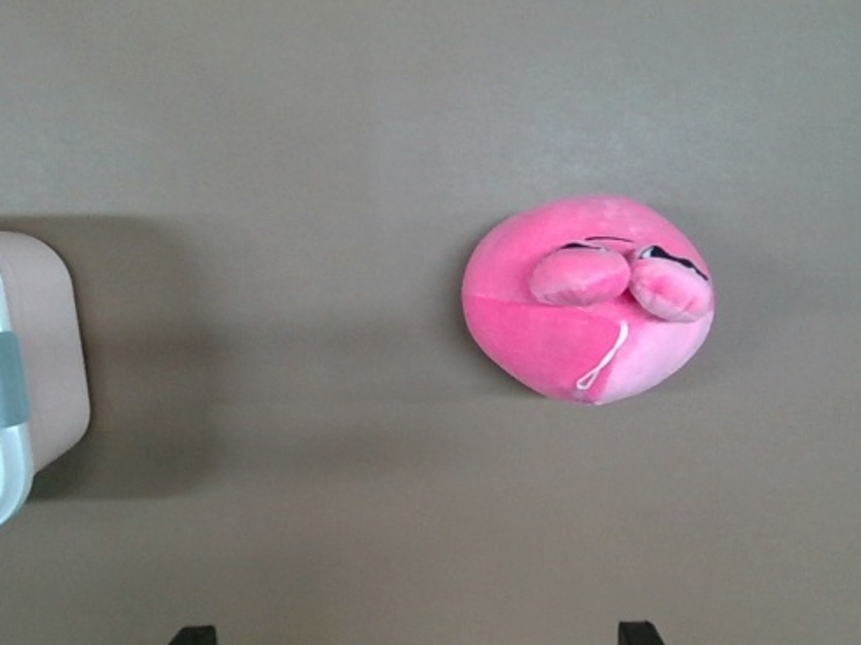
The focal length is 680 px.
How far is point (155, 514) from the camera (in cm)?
64.1
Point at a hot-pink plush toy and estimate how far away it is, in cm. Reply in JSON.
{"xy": [586, 290], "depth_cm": 39.6}
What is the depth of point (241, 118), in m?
0.555
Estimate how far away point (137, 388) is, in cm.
61.1
